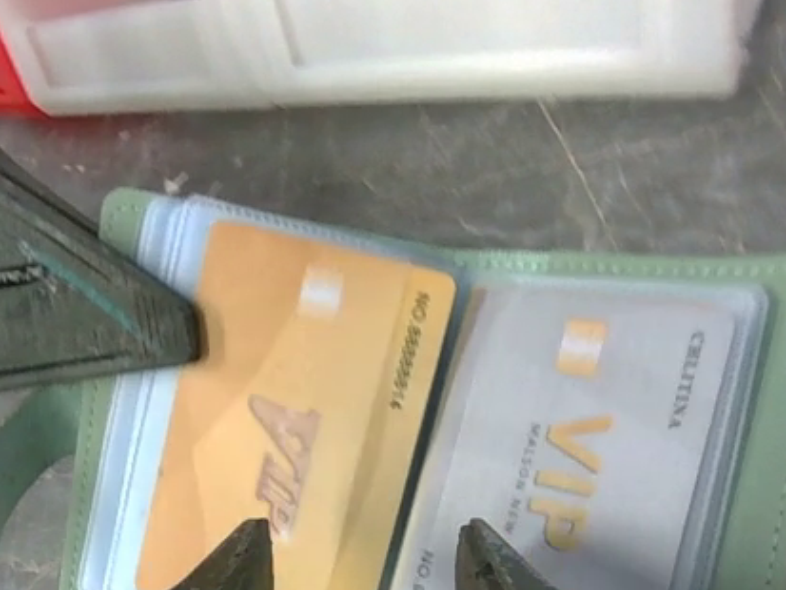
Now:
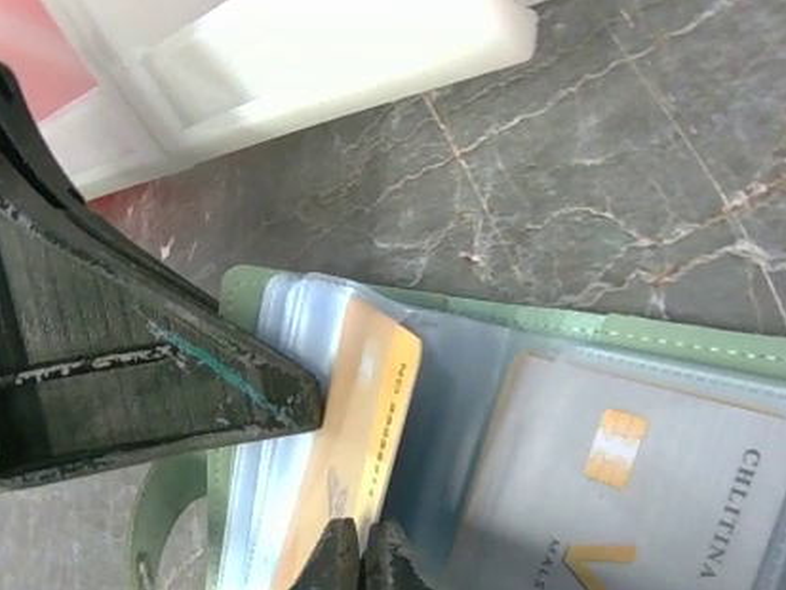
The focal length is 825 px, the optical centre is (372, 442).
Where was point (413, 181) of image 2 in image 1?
[516, 176]
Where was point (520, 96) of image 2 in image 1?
[651, 123]
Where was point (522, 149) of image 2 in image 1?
[649, 172]
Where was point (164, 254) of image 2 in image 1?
[169, 188]
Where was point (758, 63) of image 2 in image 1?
out of view
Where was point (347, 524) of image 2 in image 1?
moved
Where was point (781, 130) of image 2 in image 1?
out of view
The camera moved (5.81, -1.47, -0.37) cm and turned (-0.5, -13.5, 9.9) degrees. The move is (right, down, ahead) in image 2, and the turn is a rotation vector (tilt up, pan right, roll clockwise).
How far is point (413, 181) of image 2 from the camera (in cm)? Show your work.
Same point in image 1: (516, 176)
Lens distortion: small
With the camera's turn undone = (516, 176) rotated by (0.5, 13.5, -9.9) degrees = (675, 110)
Parallax in x = 675 − 413 = 262 px
Pixels from centre = 675 − 372 = 303 px
Depth = (focal length × move right − pixels from centre × move ahead) ÷ parallax = (825 × 5.81 − 303 × (-0.37)) ÷ 262 = (4793.25 − (-112.11)) ÷ 262 = 4905.36 ÷ 262 = 18.7 cm
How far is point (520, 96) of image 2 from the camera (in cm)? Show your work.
Same point in image 1: (651, 123)
Lens distortion: small
With the camera's turn undone = (651, 123) rotated by (0.5, 13.5, -9.9) degrees = (821, 13)
Parallax in x = 821 − 520 = 301 px
Pixels from centre = 821 − 372 = 449 px
Depth = (focal length × move right − pixels from centre × move ahead) ÷ parallax = (825 × 5.81 − 449 × (-0.37)) ÷ 301 = (4793.25 − (-166.13)) ÷ 301 = 4959.38 ÷ 301 = 16.5 cm
